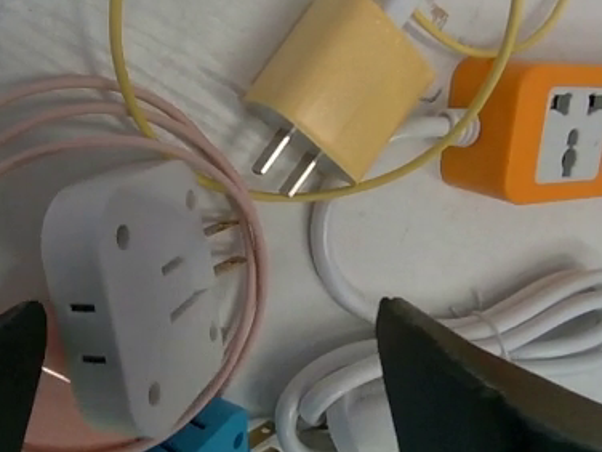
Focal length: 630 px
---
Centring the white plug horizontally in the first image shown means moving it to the right.
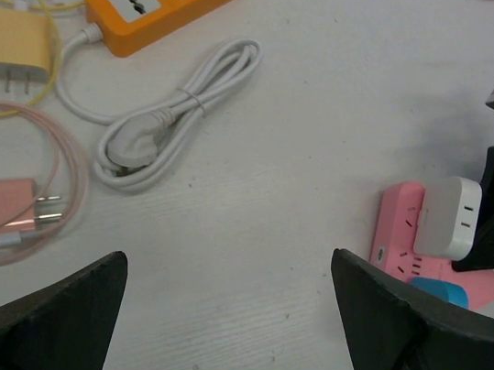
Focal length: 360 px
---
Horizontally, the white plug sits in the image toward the right.
